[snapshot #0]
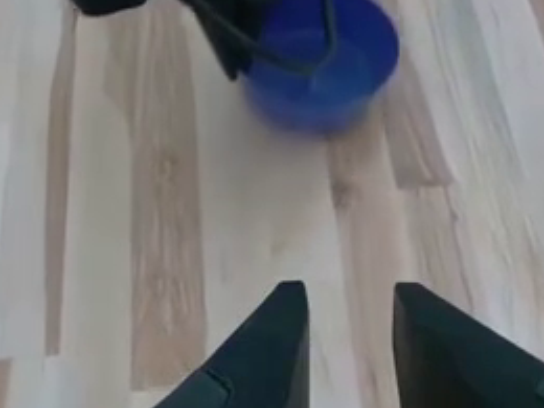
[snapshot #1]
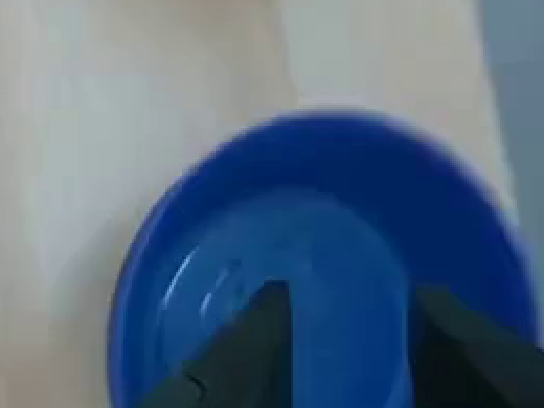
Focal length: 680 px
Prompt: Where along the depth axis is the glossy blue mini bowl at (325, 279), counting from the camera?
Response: 21.1 cm

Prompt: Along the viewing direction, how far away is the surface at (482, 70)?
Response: 27.5 cm

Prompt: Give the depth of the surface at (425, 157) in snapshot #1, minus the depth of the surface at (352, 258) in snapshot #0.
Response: -23.9 cm

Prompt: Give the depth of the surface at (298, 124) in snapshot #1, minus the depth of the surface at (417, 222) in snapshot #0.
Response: -25.6 cm

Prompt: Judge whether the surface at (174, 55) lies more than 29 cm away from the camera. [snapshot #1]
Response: no

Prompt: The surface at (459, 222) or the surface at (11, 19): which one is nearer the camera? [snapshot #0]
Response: the surface at (459, 222)

